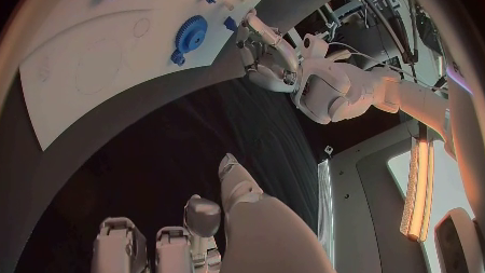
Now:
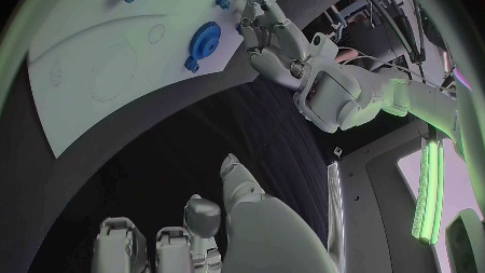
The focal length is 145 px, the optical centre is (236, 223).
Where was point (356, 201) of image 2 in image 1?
[346, 199]
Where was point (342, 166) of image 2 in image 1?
[332, 165]
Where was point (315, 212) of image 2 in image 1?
[305, 209]
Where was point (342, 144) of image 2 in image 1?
[333, 142]
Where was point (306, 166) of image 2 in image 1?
[297, 164]
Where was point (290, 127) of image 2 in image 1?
[281, 125]
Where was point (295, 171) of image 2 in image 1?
[286, 168]
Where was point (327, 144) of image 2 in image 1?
[318, 142]
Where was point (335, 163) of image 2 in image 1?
[326, 161]
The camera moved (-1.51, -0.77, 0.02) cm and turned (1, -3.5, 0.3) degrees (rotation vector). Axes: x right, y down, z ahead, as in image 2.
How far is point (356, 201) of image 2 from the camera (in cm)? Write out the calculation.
Same point in image 1: (346, 199)
Lens distortion: too large to triangulate
Estimated depth ≈ 183.2 cm
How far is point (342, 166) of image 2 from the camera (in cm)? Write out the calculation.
Same point in image 1: (332, 165)
Lens distortion: too large to triangulate
Estimated depth ≈ 257.0 cm
